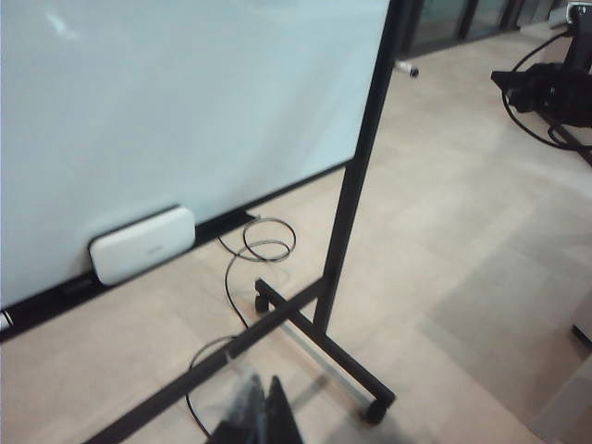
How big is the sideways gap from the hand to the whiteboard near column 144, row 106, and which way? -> Left: 16.6 cm
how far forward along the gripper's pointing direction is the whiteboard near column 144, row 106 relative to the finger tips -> About 39.1 cm
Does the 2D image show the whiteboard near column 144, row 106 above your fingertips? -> Yes
